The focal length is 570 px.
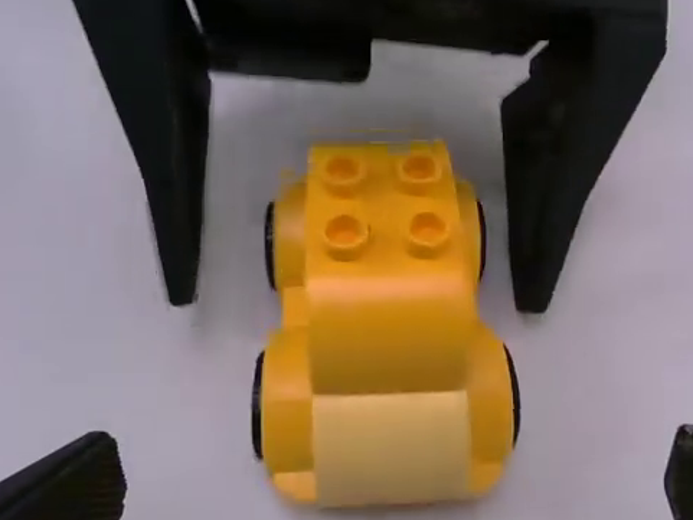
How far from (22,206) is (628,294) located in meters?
0.20

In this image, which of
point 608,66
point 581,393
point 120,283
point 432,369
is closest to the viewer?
point 432,369

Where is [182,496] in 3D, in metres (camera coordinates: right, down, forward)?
(-0.041, 0.059, 0.143)

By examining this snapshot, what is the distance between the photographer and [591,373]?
159 mm

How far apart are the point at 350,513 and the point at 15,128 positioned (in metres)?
0.19

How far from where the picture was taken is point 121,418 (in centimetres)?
15.5

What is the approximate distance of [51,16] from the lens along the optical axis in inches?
10.30

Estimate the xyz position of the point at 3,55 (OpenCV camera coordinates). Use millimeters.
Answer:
(-143, -86, 245)

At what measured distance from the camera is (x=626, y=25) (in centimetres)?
13.1

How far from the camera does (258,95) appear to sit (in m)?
0.23

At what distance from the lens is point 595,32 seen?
0.13m

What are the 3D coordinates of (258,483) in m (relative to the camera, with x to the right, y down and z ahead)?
(-0.022, 0.056, 0.145)

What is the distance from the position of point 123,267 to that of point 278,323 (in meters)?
0.05

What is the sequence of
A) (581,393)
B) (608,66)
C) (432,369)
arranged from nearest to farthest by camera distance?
(432,369), (608,66), (581,393)

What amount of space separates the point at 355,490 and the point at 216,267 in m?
0.09

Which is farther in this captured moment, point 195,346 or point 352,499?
point 195,346

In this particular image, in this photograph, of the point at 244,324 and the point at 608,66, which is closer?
the point at 608,66

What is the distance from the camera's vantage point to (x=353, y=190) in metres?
0.12

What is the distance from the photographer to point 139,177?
0.20m

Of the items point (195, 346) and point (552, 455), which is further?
point (195, 346)

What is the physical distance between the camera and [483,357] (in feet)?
0.40

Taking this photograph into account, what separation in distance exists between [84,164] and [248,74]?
73 millimetres

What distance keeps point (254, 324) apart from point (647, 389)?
4.55 inches
